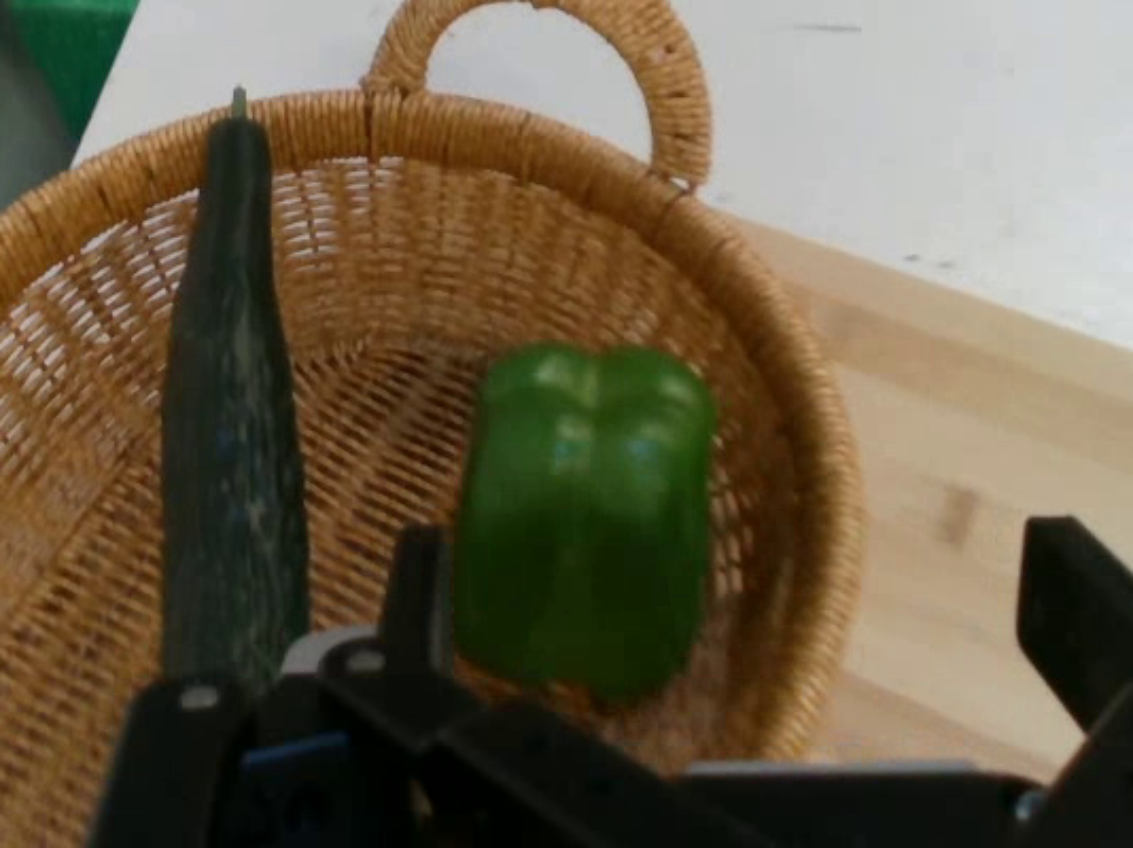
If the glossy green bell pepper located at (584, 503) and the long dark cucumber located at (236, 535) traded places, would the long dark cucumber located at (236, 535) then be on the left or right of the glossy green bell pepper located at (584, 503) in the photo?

right

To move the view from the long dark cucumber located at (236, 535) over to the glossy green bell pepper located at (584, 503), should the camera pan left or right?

right

